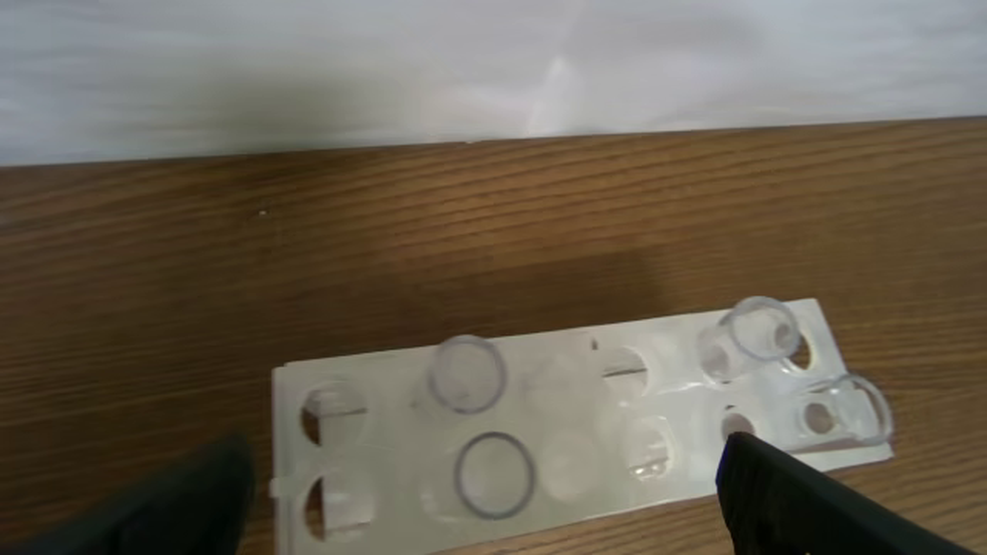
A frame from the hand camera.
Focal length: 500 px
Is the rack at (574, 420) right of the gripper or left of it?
From what I can see, right.
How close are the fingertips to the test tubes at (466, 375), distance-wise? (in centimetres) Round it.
Around 5cm, I'd say.
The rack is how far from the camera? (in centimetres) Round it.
Approximately 15cm.
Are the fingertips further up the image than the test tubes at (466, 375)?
No.
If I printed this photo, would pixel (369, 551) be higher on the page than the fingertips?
No.
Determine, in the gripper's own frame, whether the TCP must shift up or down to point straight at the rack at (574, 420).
Go down.
